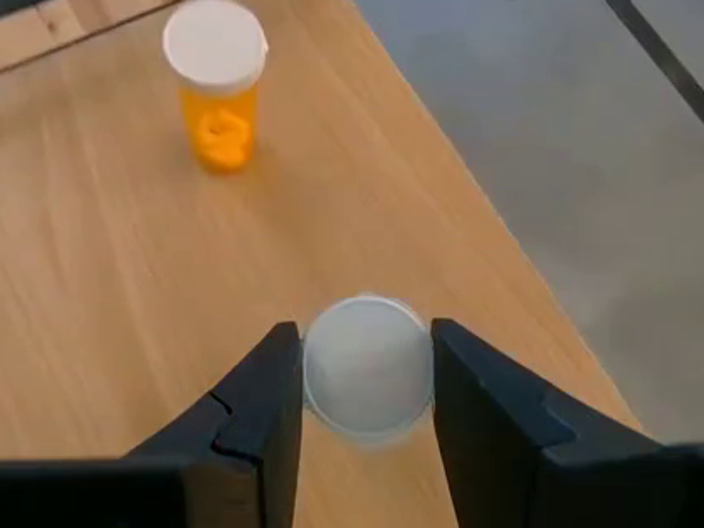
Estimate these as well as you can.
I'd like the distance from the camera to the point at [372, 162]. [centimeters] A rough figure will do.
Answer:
20 cm
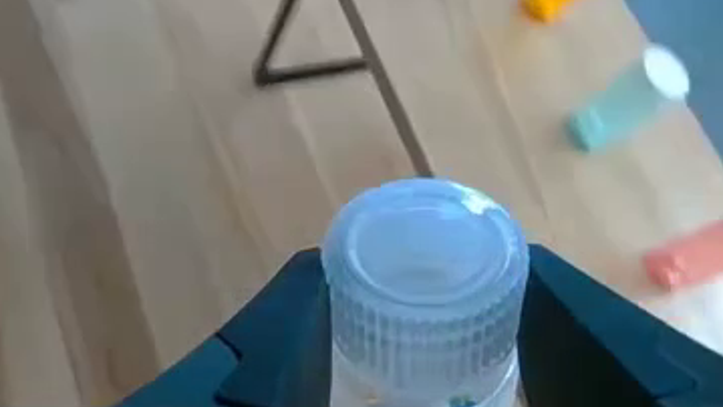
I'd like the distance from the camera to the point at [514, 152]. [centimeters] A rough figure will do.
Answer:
33 cm
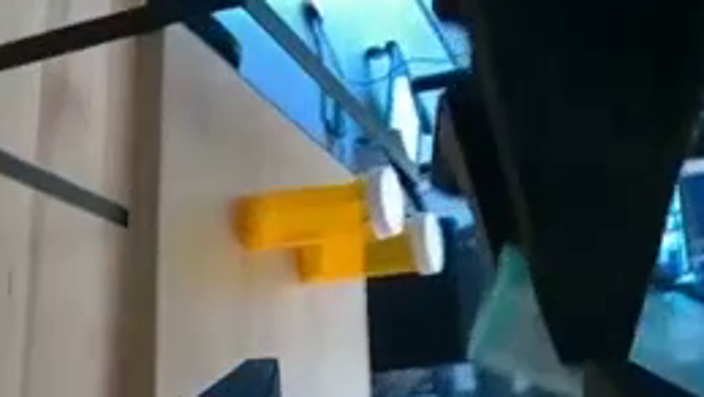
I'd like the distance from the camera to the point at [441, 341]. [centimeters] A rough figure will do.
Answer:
293 cm
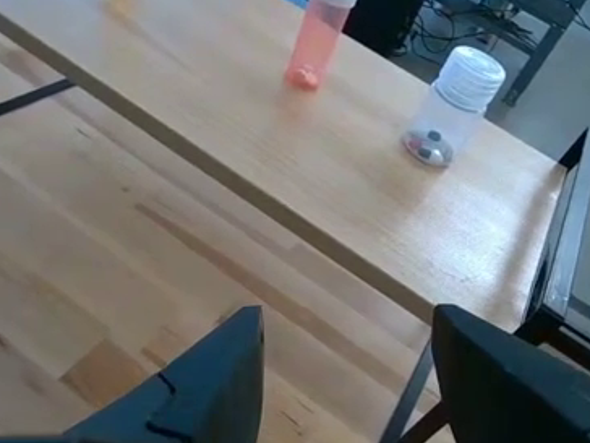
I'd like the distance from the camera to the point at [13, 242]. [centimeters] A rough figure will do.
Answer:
36 cm
